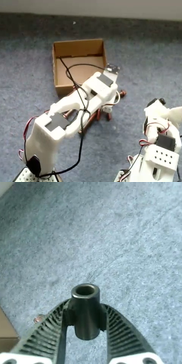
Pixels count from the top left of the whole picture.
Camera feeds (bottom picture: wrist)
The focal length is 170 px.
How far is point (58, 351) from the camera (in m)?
0.080
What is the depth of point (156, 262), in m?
0.192
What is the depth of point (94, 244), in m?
0.233
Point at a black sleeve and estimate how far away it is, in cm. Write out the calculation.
Position in the image: (85, 307)
Endpoints: (79, 284), (90, 339)
Span in pixels = sqrt((90 - 79)**2 + (339 - 284)**2) = 56 px
Real span ~ 3.8 cm
Distance from the camera = focal length * real span / span in pixels = 170 * 3.8 / 56 = 11.5 cm
